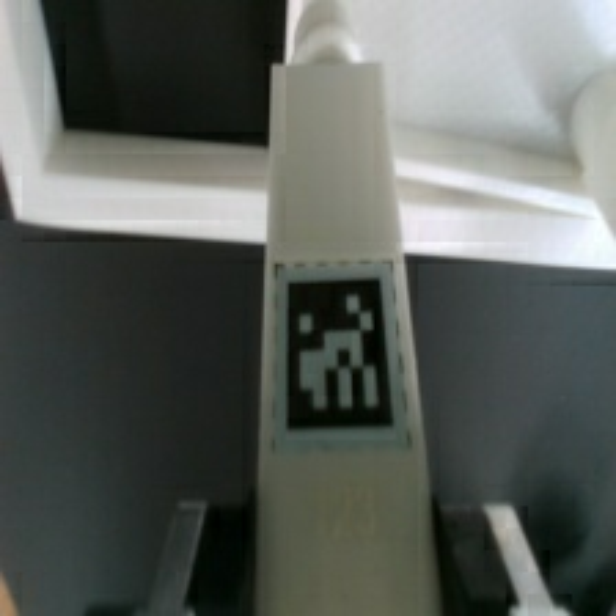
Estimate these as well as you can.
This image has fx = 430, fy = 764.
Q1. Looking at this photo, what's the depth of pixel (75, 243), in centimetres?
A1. Approx. 29.2 centimetres.

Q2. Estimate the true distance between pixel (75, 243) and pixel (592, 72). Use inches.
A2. Approx. 12.9 inches.

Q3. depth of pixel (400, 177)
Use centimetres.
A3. Approx. 24.7 centimetres.

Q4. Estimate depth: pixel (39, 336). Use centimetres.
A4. Approx. 32.2 centimetres.

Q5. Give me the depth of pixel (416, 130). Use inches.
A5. Approx. 10.4 inches.

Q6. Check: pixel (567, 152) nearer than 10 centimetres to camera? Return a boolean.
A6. False

